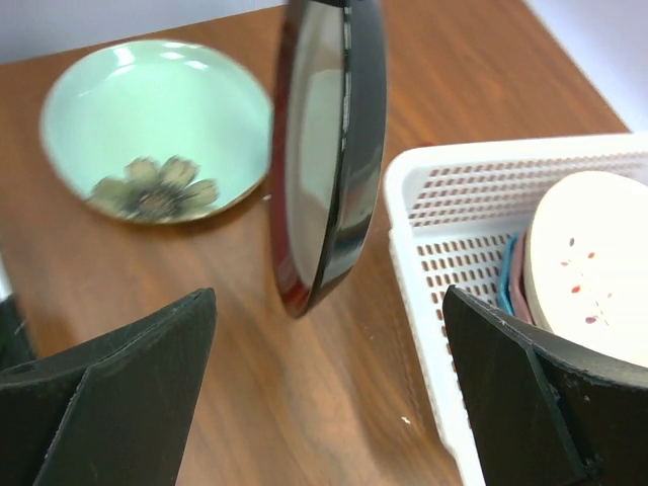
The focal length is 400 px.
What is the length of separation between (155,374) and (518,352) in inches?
3.43

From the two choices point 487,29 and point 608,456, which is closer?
point 608,456

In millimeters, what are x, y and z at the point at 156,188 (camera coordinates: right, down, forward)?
(-153, -53, 345)

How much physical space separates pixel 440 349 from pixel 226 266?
19.3 centimetres

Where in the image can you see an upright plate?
(329, 152)

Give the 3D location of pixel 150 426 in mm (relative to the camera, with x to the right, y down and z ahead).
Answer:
(-44, 43, 96)

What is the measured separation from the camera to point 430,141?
443mm

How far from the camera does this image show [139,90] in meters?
0.371

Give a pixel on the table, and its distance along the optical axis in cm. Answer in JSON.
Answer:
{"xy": [244, 406], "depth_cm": 31.1}

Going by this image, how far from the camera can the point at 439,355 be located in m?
0.250

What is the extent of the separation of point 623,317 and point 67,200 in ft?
1.570

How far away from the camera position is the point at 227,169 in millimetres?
362

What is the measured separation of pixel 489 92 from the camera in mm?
491

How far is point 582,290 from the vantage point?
12.86 inches

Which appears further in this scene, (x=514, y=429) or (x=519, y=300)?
(x=519, y=300)

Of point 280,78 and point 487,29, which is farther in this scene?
point 487,29

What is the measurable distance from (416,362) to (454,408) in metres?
0.112

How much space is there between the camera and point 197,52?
39.1 centimetres

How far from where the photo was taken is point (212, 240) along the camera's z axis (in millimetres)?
351
